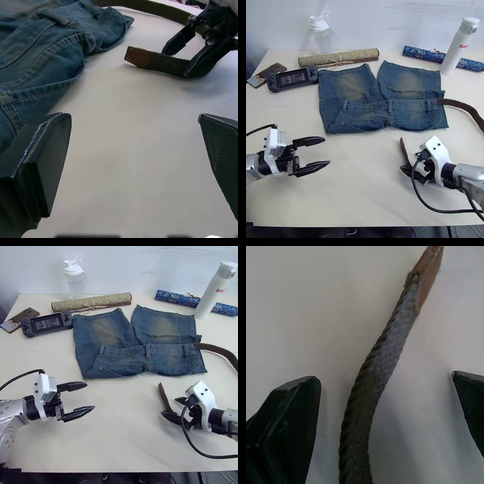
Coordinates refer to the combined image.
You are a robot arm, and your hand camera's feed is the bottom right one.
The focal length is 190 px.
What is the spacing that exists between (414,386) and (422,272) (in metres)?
0.056

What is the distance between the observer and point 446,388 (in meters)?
0.101

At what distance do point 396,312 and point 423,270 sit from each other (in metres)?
0.024

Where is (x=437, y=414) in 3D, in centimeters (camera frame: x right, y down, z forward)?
(3.6, 2.5, 9.6)

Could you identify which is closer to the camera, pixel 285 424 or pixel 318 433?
pixel 285 424

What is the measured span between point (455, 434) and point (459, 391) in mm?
21

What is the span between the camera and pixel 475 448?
8.8 centimetres

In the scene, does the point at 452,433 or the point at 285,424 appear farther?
the point at 452,433

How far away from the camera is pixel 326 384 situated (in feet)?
0.344

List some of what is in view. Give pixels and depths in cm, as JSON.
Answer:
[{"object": "strap", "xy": [378, 365], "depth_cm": 7.9}]

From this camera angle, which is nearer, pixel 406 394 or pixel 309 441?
pixel 309 441

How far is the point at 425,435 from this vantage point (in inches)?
3.69

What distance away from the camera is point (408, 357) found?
10.9cm

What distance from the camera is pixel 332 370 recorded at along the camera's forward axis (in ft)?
0.349

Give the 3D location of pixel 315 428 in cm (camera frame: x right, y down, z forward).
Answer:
(-2.3, 3.0, 9.2)

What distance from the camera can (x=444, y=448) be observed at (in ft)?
0.295

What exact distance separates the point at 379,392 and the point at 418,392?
0.028 meters

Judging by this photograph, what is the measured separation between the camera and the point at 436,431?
9.3 cm
